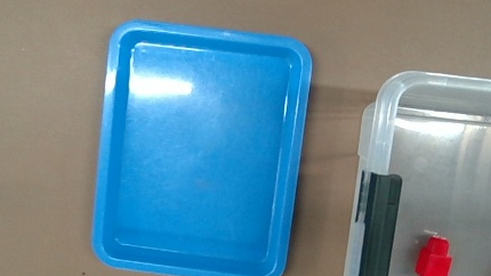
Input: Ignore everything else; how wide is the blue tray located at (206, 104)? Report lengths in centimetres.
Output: Around 26 cm across.
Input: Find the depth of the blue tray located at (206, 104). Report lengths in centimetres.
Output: 60 cm or so.
